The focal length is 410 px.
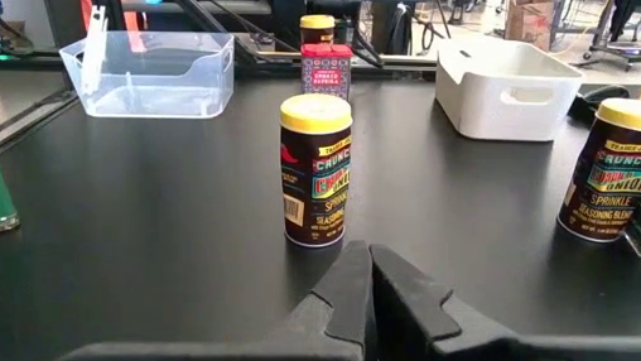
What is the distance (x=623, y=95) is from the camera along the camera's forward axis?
1.942 feet

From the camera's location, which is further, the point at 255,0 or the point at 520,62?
the point at 255,0

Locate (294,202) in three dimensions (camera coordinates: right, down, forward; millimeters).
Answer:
(-20, 17, 314)

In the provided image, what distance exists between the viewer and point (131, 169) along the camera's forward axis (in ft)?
1.436

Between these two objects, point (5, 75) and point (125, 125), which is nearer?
point (125, 125)

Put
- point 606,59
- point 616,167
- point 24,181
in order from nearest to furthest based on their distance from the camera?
point 616,167 < point 24,181 < point 606,59

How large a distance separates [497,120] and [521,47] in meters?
0.228

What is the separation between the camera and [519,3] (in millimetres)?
3540

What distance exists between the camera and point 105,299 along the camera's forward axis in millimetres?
278

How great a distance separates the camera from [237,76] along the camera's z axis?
748 millimetres

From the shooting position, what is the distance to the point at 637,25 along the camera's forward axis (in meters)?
3.824

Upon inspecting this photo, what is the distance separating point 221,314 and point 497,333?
0.779 feet

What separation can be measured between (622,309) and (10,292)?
0.425m

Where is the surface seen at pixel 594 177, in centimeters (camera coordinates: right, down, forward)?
(22.4, -0.3, 32.6)

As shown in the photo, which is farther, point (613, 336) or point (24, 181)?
point (24, 181)

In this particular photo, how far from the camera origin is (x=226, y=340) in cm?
25.1

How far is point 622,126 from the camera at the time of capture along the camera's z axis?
301 mm

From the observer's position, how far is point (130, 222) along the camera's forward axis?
35.5 centimetres

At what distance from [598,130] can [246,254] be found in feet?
0.968

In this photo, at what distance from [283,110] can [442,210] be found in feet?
0.616

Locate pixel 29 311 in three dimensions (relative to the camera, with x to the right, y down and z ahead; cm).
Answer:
(-19.0, 8.6, 26.8)

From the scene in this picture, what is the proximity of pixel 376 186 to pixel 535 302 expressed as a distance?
0.602 feet

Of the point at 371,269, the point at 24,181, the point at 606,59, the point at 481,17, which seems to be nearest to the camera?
the point at 371,269
